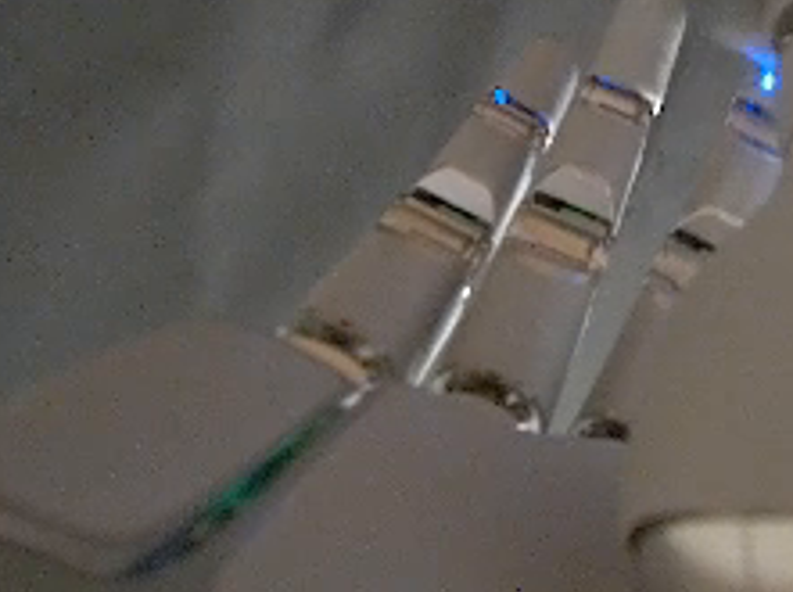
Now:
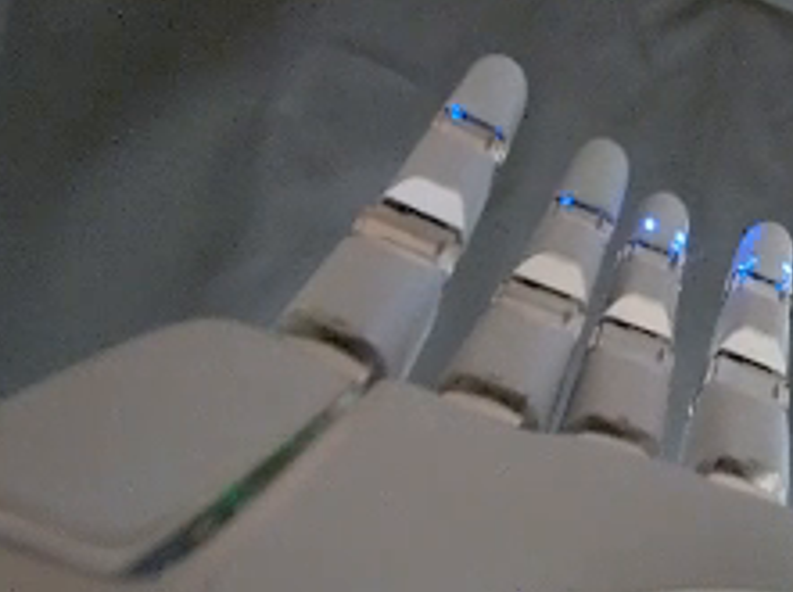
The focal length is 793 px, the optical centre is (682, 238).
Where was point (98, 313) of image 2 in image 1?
out of view
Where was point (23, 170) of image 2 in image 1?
out of view
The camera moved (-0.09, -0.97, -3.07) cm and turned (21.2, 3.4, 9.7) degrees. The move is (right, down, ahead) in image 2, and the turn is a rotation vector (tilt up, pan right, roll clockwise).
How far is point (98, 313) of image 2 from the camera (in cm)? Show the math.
In image 1: out of view, so can't triangulate
Depth by eye ≈ 32.5 cm
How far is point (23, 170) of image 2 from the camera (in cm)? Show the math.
In image 1: out of view, so can't triangulate
Depth by eye ≈ 31.3 cm
